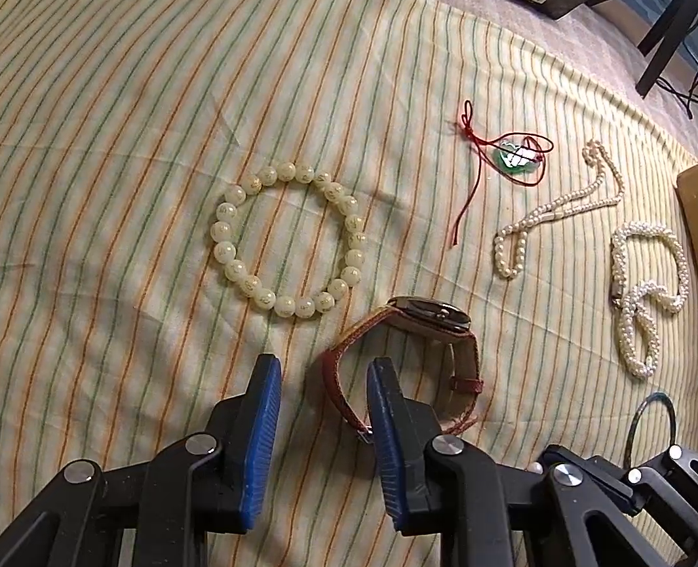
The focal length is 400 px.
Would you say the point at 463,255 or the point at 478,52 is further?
the point at 478,52

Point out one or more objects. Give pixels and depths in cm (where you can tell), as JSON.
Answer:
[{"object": "cream bead bracelet", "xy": [289, 242]}, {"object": "thick pearl rope", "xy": [646, 292]}, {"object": "tripod", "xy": [676, 10]}, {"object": "thin pearl necklace", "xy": [554, 210]}, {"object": "red-strapped watch", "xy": [423, 337], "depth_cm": 16.1}]

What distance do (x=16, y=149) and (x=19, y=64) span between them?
0.172 feet

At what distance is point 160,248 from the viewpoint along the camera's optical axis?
0.136 meters

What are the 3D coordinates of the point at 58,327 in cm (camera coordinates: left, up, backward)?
(10.7, -1.8, -12.1)

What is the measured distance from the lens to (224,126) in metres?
0.152

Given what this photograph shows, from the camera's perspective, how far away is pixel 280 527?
12.9cm

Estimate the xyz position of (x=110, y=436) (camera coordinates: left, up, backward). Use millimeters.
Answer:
(84, -56, -118)

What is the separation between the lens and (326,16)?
18.1 cm

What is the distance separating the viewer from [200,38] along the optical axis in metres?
0.157

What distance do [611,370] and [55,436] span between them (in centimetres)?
26.7

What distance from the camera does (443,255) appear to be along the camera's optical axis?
0.172 meters

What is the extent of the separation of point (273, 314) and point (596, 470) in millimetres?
165

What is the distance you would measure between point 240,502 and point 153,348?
85 millimetres

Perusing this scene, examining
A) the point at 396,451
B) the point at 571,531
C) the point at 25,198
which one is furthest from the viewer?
the point at 25,198

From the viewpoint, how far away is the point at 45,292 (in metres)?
0.120

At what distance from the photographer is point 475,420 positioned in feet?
0.527

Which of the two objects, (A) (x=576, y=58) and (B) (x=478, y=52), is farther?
(A) (x=576, y=58)
